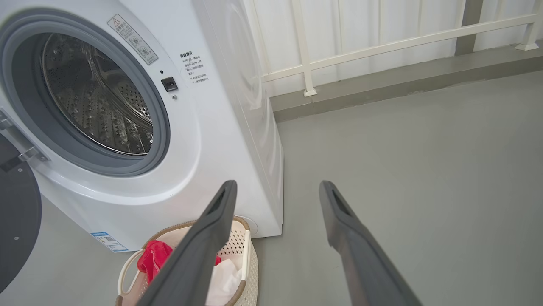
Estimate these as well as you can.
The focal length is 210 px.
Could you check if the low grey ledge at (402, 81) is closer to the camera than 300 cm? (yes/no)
yes
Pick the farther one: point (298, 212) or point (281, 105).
point (281, 105)
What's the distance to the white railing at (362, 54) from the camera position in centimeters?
119.2
